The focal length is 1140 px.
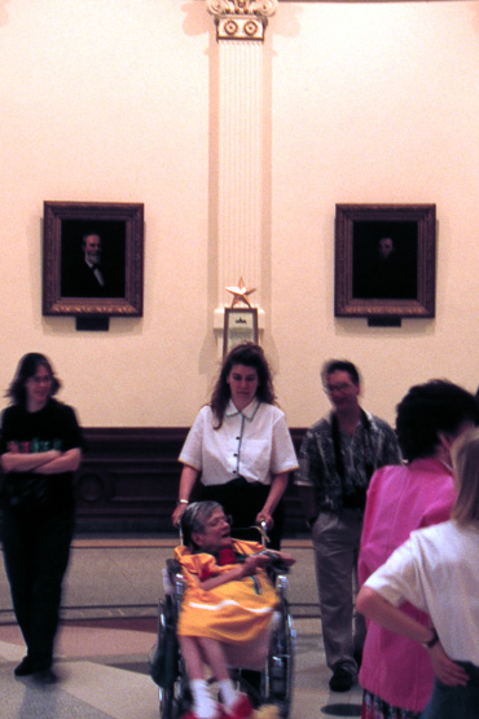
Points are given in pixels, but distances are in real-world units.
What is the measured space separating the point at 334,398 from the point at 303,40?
6.62m

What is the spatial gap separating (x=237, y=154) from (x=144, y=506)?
368cm

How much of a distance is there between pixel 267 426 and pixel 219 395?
0.29 metres

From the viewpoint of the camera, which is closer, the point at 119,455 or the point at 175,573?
the point at 175,573

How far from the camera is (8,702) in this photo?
548cm

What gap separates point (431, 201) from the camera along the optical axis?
11571 millimetres

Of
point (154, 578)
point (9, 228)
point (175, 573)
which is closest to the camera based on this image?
point (175, 573)

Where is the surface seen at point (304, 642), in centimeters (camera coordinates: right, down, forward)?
(40, 174, 697)

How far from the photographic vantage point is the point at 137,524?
11420 millimetres

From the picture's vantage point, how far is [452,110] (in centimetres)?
1159

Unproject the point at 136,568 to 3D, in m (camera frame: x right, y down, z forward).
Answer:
(-0.87, 1.76, 9.56)

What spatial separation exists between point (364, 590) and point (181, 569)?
7.55 ft

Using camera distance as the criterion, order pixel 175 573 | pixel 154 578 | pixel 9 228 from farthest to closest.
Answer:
pixel 9 228 → pixel 154 578 → pixel 175 573

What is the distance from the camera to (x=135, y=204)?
37.4 ft

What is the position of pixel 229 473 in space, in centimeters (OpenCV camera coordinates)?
(-5, 57, 566)

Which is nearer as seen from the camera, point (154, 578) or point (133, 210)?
point (154, 578)

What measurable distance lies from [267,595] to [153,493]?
6615mm

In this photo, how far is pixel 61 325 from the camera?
11348 millimetres

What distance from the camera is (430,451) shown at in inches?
129

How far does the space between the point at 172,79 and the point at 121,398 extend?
3.29m

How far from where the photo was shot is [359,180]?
456 inches

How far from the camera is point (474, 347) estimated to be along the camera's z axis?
11.5 metres

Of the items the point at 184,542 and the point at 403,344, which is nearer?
the point at 184,542
